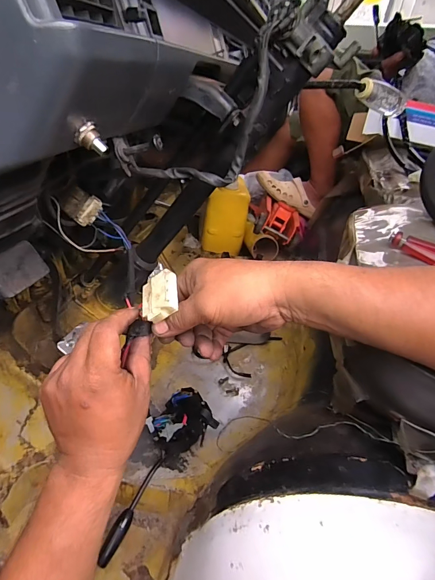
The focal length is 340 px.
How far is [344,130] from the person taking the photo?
1006 millimetres

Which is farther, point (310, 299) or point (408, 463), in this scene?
point (408, 463)

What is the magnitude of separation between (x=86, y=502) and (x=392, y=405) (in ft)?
0.959

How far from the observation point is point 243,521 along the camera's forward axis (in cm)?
35.0

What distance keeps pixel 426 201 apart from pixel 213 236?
693 millimetres

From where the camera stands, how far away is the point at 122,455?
0.977 feet

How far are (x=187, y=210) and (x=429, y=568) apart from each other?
502 millimetres

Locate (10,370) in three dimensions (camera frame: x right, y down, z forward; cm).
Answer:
(-37.0, 14.3, 60.9)

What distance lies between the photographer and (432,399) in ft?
1.016

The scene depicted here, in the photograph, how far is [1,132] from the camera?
0.228m

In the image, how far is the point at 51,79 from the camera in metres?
0.211

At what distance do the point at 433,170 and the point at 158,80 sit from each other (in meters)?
0.482

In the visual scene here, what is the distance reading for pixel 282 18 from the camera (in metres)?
0.375

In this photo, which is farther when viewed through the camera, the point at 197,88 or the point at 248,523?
the point at 197,88

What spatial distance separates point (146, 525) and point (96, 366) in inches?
16.47

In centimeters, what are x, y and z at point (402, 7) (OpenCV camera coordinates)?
(99.4, -152.2, 183.7)

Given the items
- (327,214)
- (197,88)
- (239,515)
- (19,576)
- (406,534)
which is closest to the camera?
(19,576)

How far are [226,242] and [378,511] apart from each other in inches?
37.52

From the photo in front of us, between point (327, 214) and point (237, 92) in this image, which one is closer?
point (237, 92)

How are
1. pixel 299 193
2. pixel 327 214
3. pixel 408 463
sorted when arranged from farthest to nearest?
pixel 299 193 → pixel 327 214 → pixel 408 463

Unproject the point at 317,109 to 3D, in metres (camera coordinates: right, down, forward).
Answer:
(0.298, -0.535, 1.013)

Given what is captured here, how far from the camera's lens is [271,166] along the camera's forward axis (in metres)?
1.447

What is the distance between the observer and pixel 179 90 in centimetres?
40.5
